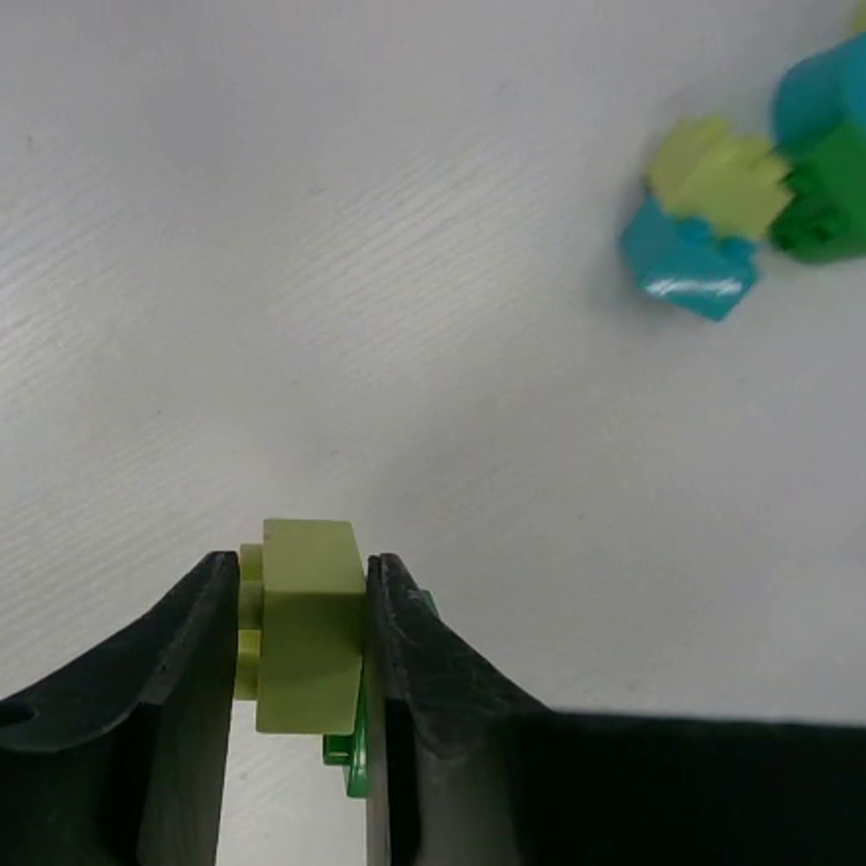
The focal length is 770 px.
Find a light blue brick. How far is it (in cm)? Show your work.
Pixel: (681, 266)
Opposite edges: (625, 233), (746, 290)
Size in the image = √((746 − 625)² + (290 − 233)²) = 134 px
Real size ≈ 4.0 cm
Distance = focal length × real size ÷ size in the image = 770 × 4.0 ÷ 134 = 23.0 cm
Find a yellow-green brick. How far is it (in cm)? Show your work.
Pixel: (311, 559)
Opposite edges: (308, 732), (316, 521)
Size in the image = √((316 − 308)² + (732 − 521)²) = 211 px
Real size ≈ 4.1 cm
Distance = focal length × real size ÷ size in the image = 770 × 4.1 ÷ 211 = 15.0 cm
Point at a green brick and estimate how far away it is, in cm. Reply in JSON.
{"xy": [849, 211], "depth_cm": 23.3}
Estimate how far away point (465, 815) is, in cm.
4.6
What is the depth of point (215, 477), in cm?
24.4
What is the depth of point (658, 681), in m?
0.282
